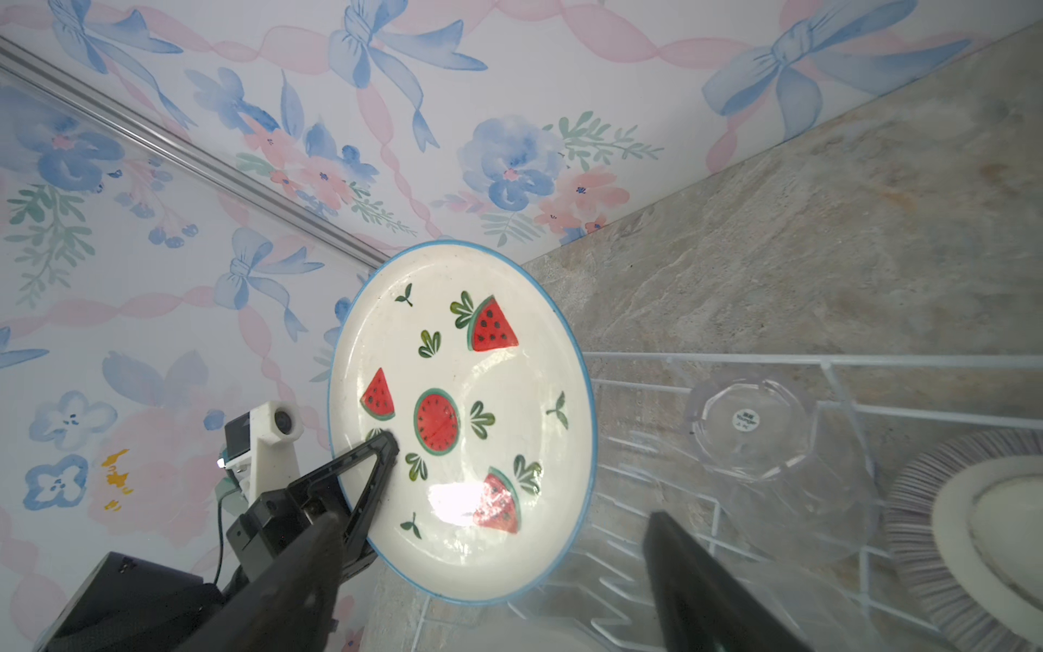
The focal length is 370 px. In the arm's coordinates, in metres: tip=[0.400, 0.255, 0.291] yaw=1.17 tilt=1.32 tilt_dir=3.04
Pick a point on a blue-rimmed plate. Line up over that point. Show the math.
Blue-rimmed plate: pixel (458, 361)
Going straight down, the gripper lands at: (817, 609)
Offset right in the image: about -0.076 m
Offset up in the image: about 0.112 m
Image right, in the arm's axes = (cos(yaw), sin(yaw)) = (cos(1.17), sin(1.17)) = (0.390, 0.921)
Image up, in the arm's axes = (-sin(yaw), cos(yaw)) = (-0.921, 0.390)
Move = offset right * image right + offset up * image up = -0.076 * (0.390, 0.921) + 0.112 * (-0.921, 0.390) = (-0.133, -0.026) m
Target = tip + move = (0.400, 0.255) + (-0.133, -0.026) = (0.267, 0.229) m
Length of the move = sqrt((-0.133)^2 + (-0.026)^2) = 0.136 m
Already lined up (within 0.02 m)? 0.136 >= 0.02, so no
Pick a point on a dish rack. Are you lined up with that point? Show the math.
Dish rack: pixel (595, 591)
Going straight down, the gripper lands at: (817, 609)
Offset right in the image: about -0.167 m
Offset up in the image: about 0.025 m
Image right, in the arm's axes = (cos(yaw), sin(yaw)) = (cos(1.17), sin(1.17)) = (0.390, 0.921)
Image up, in the arm's axes = (-sin(yaw), cos(yaw)) = (-0.921, 0.390)
Move = offset right * image right + offset up * image up = -0.167 * (0.390, 0.921) + 0.025 * (-0.921, 0.390) = (-0.088, -0.144) m
Target = tip + move = (0.400, 0.255) + (-0.088, -0.144) = (0.312, 0.111) m
Length of the move = sqrt((-0.088)^2 + (-0.144)^2) = 0.169 m
Lined up (within 0.02 m)? 0.169 >= 0.02, so no
